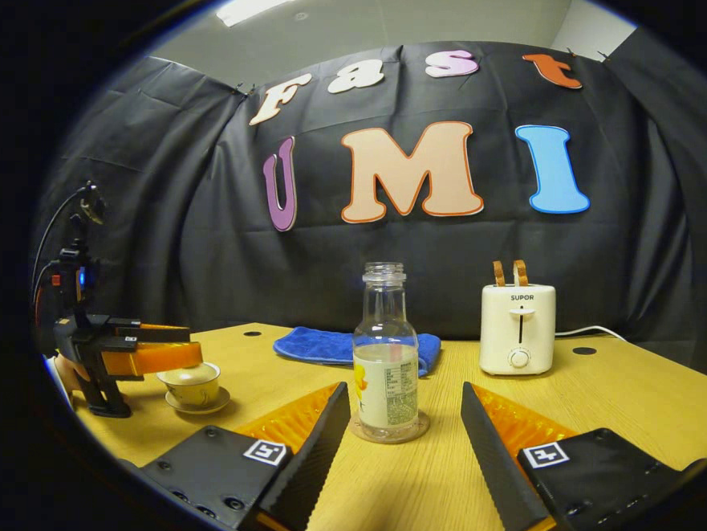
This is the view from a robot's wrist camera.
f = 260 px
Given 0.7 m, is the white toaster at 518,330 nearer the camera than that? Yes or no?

Yes.

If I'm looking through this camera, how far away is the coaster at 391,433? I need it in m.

Maybe 0.187 m.

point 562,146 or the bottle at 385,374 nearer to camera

It looks like the bottle at 385,374 is nearer.

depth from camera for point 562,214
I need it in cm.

Its depth is about 41.9 cm.

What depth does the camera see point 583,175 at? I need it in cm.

That's 38.0 cm.

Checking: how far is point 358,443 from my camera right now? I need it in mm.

About 189 mm.

